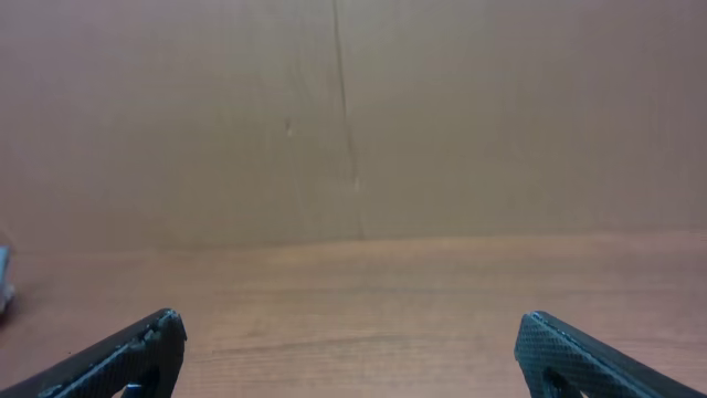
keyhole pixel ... No keyhole in this image
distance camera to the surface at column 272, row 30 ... 55.4 cm
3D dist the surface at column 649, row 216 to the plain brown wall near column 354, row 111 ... 49.6 cm
